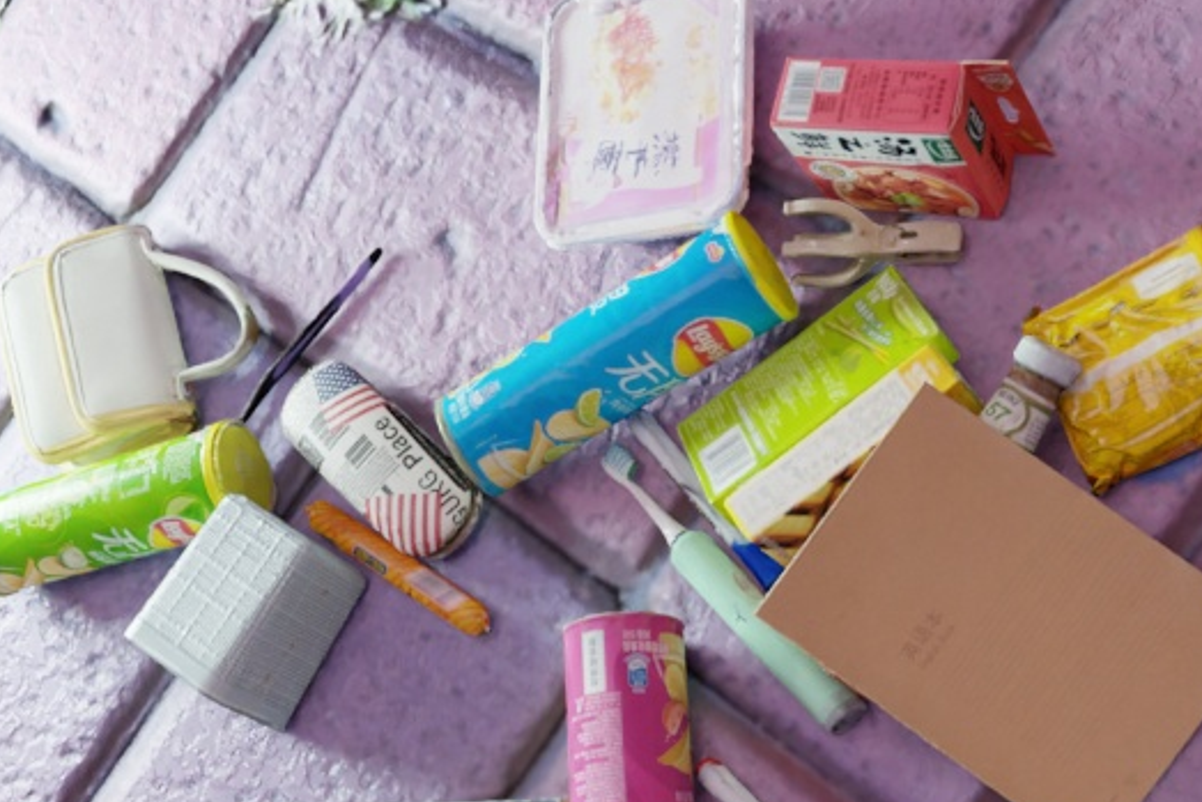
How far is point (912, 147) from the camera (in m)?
1.146
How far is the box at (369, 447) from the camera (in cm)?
131.7
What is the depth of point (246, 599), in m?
1.252
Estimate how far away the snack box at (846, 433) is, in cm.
113.6
